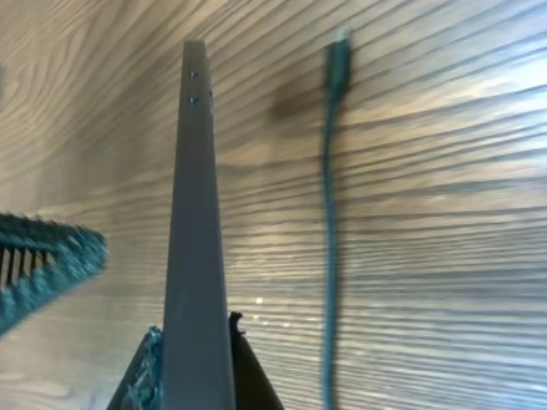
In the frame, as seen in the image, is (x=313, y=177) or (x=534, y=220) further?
(x=313, y=177)

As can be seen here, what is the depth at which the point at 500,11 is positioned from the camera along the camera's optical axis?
0.584 ft

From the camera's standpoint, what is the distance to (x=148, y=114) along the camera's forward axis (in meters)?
0.299

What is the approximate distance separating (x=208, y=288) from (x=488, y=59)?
0.154 meters

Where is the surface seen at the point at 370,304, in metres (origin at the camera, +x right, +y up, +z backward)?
(0.043, -0.045, -0.225)

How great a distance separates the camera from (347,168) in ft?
0.729

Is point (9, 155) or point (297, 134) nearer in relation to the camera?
point (297, 134)

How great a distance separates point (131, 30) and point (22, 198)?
22.1 cm

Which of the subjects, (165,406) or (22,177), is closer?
(165,406)

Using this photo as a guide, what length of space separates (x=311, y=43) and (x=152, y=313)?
20.8 centimetres

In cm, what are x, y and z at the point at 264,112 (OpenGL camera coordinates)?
(-0.5, 4.7, -24.5)

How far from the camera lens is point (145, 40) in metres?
0.292

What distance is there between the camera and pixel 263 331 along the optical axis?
267mm

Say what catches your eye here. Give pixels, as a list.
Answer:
- phone (192,201)

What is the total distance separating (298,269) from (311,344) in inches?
1.51

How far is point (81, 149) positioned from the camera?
0.352 meters

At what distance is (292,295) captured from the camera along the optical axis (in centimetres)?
25.1

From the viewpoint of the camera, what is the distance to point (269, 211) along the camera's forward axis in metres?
0.253
